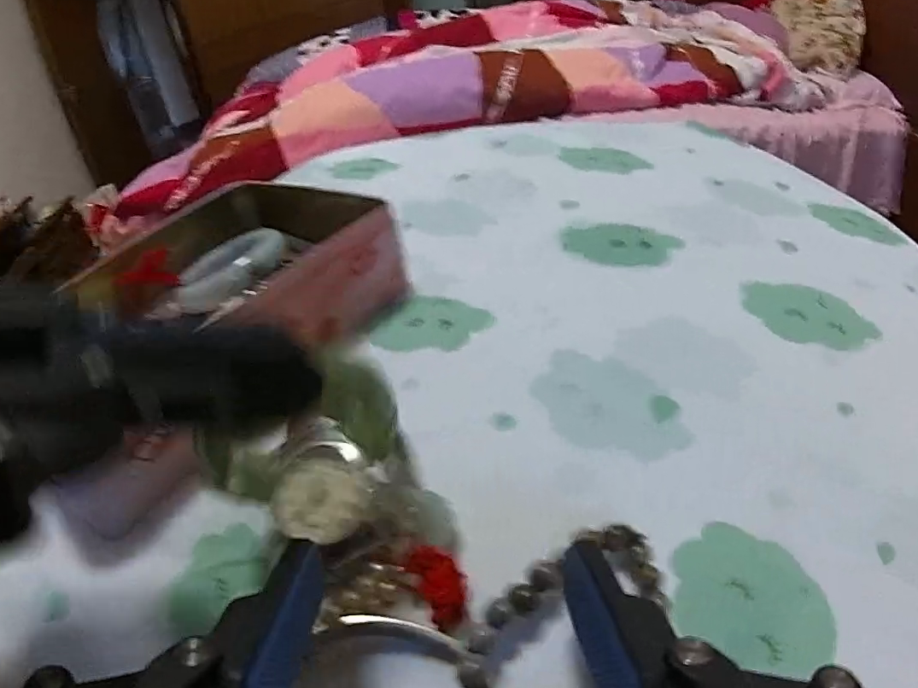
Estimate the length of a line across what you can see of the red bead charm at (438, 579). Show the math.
True size ~ 2.4 cm
Endpoints: (419, 545), (462, 623)
Size in pixels = sqrt((462 - 419)**2 + (623 - 545)**2) = 89 px
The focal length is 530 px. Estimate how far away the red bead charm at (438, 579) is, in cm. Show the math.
Depth = focal length * true size / size in pixels = 530 * 2.4 / 89 = 14.3 cm
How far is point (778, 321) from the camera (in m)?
0.191
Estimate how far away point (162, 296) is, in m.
0.294
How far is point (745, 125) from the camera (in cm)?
83.1
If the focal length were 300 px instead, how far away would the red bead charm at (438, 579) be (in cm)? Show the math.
Depth = focal length * true size / size in pixels = 300 * 2.4 / 89 = 8.1 cm
